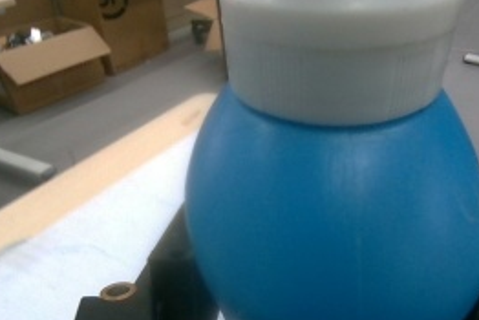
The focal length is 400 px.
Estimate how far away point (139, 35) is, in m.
2.402
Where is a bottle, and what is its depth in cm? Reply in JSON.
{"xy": [339, 205], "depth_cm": 5.5}
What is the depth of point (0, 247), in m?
0.350
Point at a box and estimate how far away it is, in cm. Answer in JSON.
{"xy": [30, 75], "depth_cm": 187.6}
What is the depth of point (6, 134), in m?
1.843
